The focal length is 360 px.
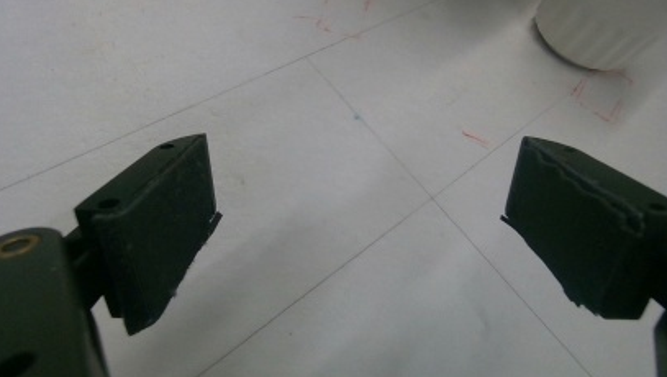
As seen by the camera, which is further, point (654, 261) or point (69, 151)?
point (69, 151)

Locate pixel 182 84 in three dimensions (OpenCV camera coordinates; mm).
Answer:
(-67, -46, 158)

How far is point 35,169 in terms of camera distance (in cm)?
13.1

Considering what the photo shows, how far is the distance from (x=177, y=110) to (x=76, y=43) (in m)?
0.059

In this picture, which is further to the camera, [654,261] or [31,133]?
[31,133]

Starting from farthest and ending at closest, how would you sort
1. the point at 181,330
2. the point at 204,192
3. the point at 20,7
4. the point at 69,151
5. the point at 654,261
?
the point at 20,7, the point at 69,151, the point at 181,330, the point at 204,192, the point at 654,261

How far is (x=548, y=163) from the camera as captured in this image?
0.079 meters

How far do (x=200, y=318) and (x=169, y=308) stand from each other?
0.036 ft

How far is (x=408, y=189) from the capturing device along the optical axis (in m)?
0.151

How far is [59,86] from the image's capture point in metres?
0.149

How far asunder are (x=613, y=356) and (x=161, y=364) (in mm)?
159

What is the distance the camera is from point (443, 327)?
0.127 m

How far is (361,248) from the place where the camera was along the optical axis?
0.137 m

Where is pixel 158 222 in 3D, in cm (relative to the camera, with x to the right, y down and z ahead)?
(-3.5, 0.7, 7.1)

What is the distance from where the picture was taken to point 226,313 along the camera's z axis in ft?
0.392

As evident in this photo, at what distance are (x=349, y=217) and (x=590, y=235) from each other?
0.281ft

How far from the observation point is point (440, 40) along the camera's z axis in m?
0.197

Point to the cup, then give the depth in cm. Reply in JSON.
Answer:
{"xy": [608, 27], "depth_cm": 17.4}
